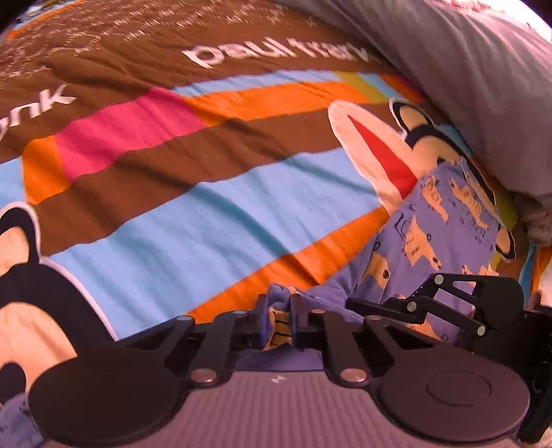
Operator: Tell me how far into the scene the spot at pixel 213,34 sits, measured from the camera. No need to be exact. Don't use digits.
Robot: Thirteen inches
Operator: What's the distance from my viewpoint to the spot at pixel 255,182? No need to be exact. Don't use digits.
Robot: Nine inches
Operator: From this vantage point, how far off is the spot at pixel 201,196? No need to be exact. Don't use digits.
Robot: Eight inches
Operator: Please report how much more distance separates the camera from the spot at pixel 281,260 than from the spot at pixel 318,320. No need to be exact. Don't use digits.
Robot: Four inches
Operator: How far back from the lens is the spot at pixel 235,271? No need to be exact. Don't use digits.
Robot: Eight inches
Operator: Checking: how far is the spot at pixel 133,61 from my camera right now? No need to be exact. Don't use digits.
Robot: Ten inches
